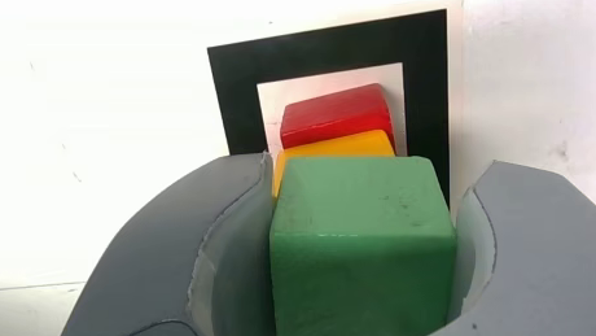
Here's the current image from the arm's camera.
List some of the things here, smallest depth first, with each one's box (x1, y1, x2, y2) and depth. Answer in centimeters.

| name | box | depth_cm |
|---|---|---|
| yellow block | [272, 130, 395, 197] | 17.3 |
| red block | [280, 84, 395, 149] | 18.6 |

